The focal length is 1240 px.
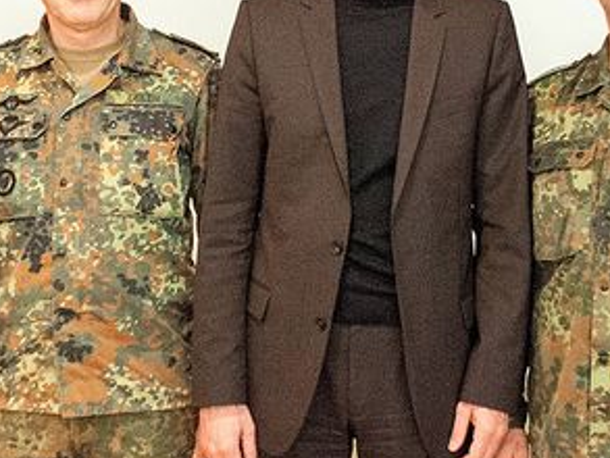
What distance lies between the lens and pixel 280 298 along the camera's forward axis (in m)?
2.11

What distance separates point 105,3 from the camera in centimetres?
221

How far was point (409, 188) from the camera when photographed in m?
2.10

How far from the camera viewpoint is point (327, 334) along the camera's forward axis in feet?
6.86

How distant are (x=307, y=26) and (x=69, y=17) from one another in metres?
0.43

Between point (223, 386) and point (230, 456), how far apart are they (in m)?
0.12

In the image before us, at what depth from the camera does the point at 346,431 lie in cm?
215

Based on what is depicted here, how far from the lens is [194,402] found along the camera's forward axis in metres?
2.17

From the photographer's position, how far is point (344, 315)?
2114 millimetres

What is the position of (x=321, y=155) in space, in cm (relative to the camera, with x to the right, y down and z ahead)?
(3, -13, 212)

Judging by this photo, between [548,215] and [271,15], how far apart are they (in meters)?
0.60

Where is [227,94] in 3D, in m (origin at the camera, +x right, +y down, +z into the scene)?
(-0.14, -0.24, 2.19)

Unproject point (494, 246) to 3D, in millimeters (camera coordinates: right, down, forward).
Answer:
(324, 31, 2166)

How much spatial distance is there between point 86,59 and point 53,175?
0.24 meters

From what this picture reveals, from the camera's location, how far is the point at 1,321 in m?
2.18

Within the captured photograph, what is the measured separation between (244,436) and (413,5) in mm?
812

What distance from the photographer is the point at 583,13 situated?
3617 mm

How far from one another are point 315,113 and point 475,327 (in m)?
0.47
